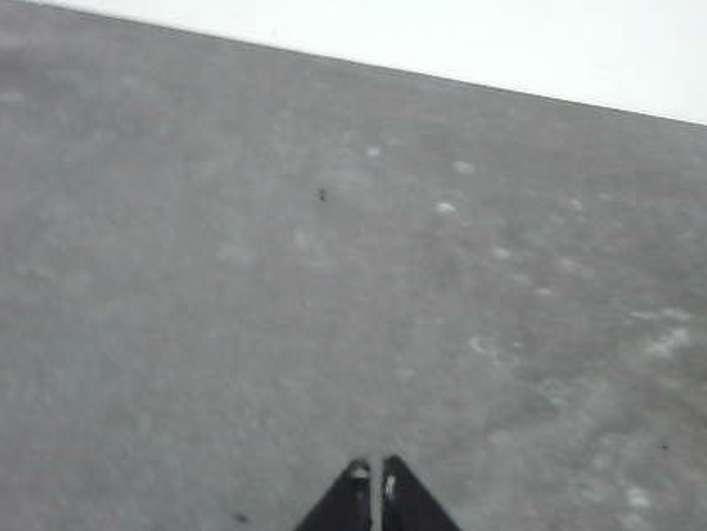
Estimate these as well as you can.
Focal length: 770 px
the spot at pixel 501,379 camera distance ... 34cm
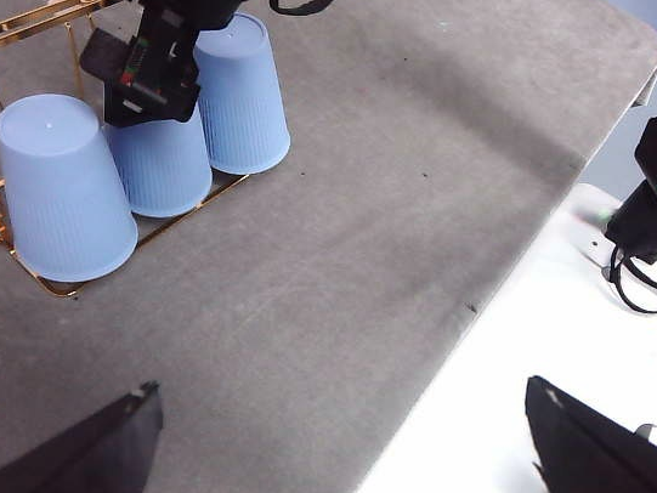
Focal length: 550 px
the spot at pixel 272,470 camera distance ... 39cm
